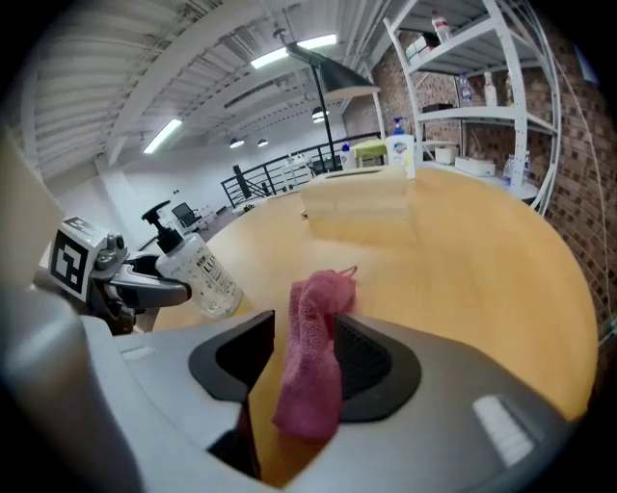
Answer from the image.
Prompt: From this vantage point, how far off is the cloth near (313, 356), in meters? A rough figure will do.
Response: ~0.09 m

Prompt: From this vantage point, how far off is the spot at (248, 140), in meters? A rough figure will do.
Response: ~4.57 m

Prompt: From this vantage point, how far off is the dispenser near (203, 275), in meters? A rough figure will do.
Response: ~0.15 m

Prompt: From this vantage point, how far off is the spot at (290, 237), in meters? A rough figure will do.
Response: ~0.31 m

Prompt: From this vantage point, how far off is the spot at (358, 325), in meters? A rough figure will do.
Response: ~0.07 m

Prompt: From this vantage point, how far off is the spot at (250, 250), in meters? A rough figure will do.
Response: ~0.31 m

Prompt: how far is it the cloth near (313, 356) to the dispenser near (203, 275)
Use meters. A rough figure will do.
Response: ~0.15 m

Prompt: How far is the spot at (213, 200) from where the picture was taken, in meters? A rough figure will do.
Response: ~4.00 m

